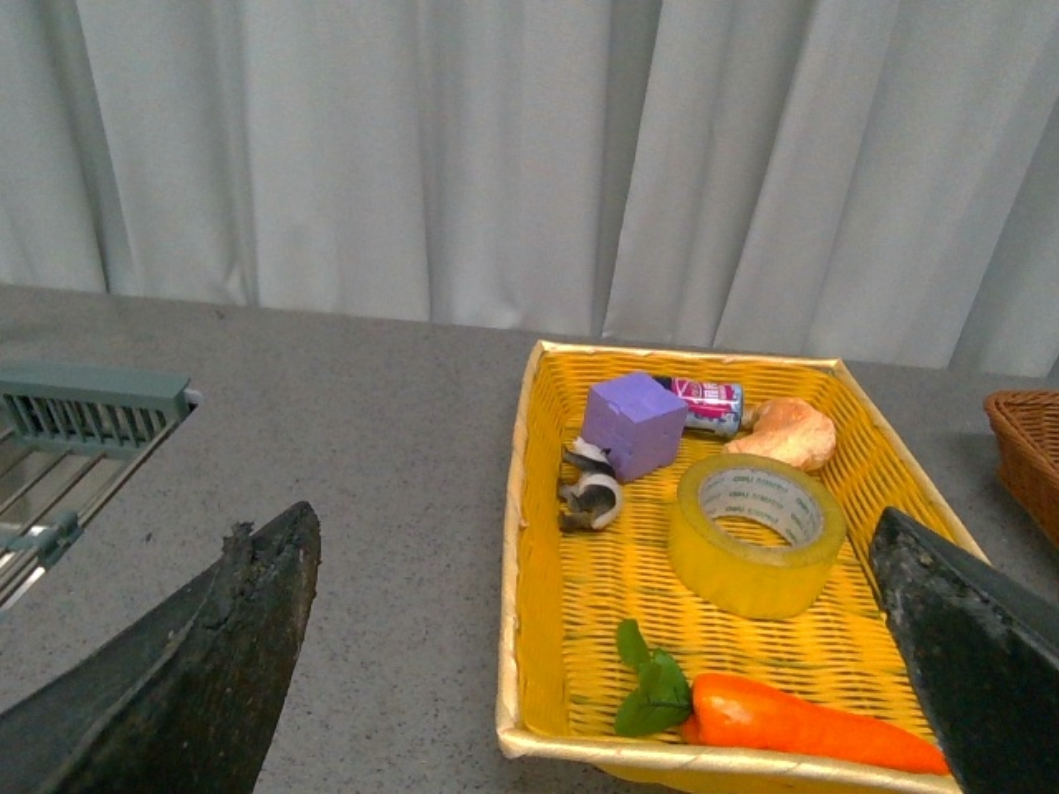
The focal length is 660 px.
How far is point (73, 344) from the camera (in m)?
0.69
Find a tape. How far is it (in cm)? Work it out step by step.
Position in the image: (752, 579)
Edge pixels: (677, 503), (829, 568)
Apparent span = sqrt((829 - 677)^2 + (568 - 503)^2) = 165 px
Actual span: about 10.0 cm
Distance from the camera = focal length * actual span / apparent span = 660 * 10.0 / 165 = 40.0 cm
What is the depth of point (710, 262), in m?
0.71
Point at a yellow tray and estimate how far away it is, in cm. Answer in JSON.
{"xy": [571, 586], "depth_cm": 43.7}
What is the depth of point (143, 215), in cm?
71.6
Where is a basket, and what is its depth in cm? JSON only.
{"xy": [1023, 417], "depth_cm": 57.2}
